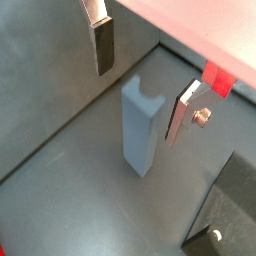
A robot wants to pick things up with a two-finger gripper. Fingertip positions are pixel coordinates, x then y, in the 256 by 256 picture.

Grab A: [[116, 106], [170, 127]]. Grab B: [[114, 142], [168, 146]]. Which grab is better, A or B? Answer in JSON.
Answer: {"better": "A", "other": "slips"}

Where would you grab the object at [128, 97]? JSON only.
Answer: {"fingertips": [[121, 144], [153, 96]]}

